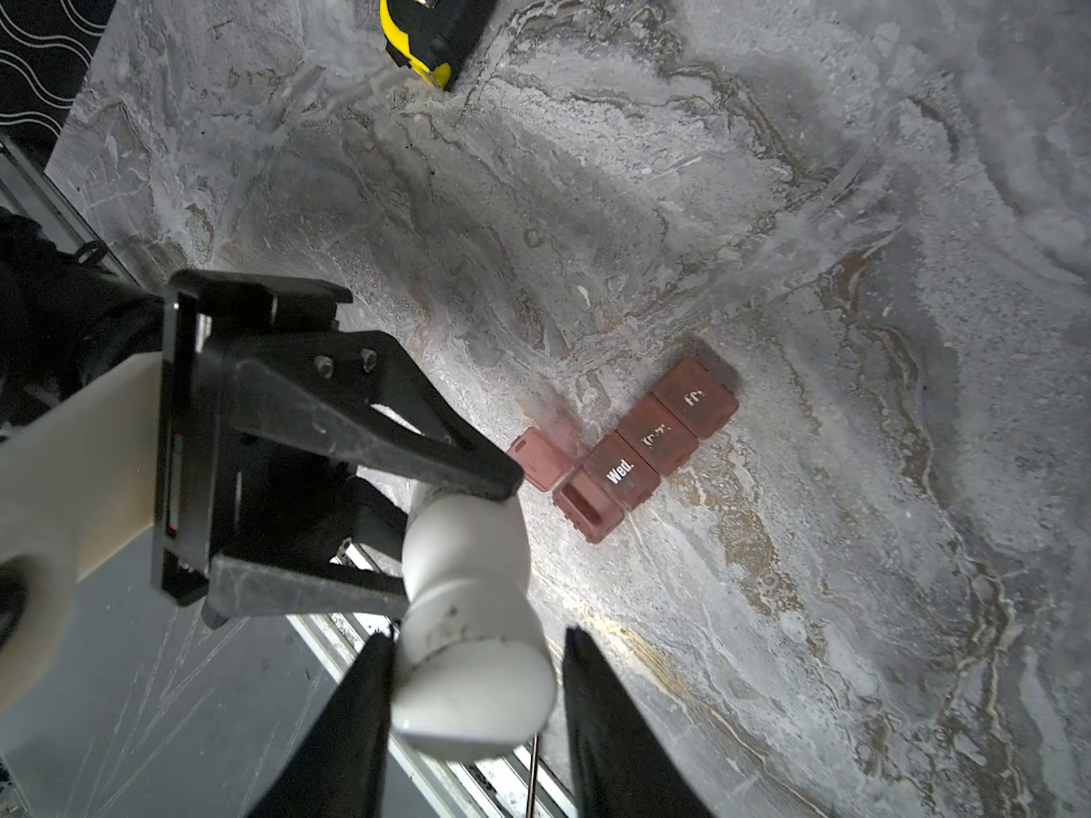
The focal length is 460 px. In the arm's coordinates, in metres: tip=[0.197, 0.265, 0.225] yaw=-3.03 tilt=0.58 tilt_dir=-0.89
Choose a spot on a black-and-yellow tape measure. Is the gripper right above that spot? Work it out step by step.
Black-and-yellow tape measure: at (430, 32)
Spot straight below the gripper: (474, 658)
Offset right in the image ≈ -0.090 m
Offset up in the image ≈ 0.274 m
Image right, in the arm's axes = (cos(yaw), sin(yaw)) = (cos(-3.03), sin(-3.03)) = (-0.994, -0.111)
Image up, in the arm's axes = (-sin(yaw), cos(yaw)) = (0.111, -0.994)
Move = offset right * image right + offset up * image up = -0.090 * (-0.994, -0.111) + 0.274 * (0.111, -0.994) = (0.120, -0.262) m
Target = tip + move = (0.197, 0.265) + (0.120, -0.262) = (0.317, 0.003) m
Length of the move = sqrt(0.120^2 + (-0.262)^2) = 0.288 m
Lined up (within 0.02 m)? 0.288 >= 0.02, so no
